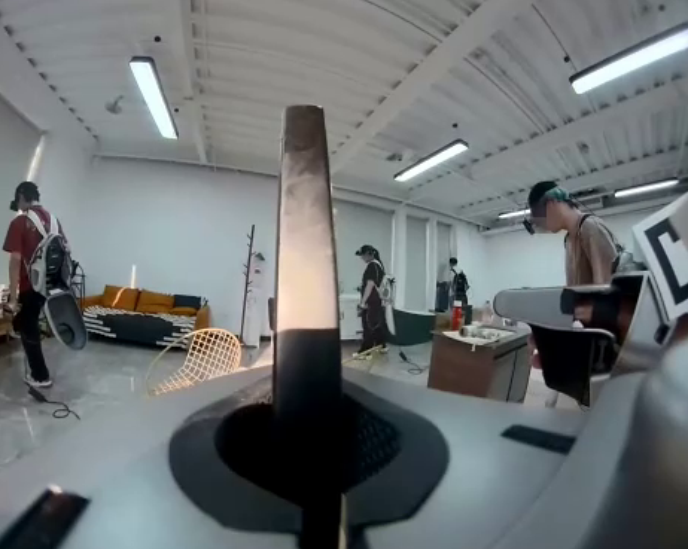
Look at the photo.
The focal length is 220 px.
depth at the point at column 107, row 305 - 2.04 m
nearer the camera, the point at column 90, row 220 or the point at column 317, row 81 - the point at column 317, row 81
lens-to-point at column 350, row 204 distance - 4.14 m
farther from viewpoint the point at column 173, row 72 vs the point at column 183, row 164 - the point at column 183, row 164
